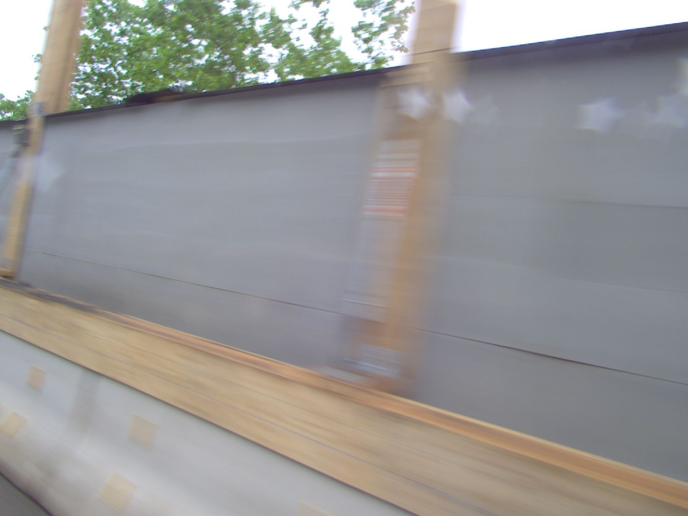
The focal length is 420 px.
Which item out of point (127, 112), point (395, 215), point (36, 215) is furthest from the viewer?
point (36, 215)

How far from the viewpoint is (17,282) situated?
3458 mm

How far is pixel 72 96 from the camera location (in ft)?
14.8

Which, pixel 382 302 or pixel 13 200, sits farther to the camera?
pixel 13 200

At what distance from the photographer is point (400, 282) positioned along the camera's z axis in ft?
6.82

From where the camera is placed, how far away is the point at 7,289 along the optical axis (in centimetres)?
329

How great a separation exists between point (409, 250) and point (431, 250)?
0.35 ft

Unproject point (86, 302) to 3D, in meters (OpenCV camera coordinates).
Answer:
(-2.06, 0.35, 3.43)

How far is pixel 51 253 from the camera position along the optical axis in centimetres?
384

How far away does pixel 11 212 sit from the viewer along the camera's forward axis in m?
4.29

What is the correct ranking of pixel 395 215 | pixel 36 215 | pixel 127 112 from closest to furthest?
pixel 395 215, pixel 127 112, pixel 36 215

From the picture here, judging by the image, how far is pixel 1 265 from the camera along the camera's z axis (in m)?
4.33

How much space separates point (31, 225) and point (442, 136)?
403 cm

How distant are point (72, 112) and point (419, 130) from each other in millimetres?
3461

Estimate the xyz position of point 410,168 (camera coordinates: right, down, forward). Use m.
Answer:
(0.34, -0.43, 2.12)

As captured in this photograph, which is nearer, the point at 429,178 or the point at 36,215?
the point at 429,178

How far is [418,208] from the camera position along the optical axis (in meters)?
2.10

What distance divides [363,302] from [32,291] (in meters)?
2.65

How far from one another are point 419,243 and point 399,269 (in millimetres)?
158

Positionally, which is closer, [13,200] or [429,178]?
[429,178]

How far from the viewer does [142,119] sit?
132 inches

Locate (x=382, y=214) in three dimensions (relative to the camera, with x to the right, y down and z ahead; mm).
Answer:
(202, -209, 2128)

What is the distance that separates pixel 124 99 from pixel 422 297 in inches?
114
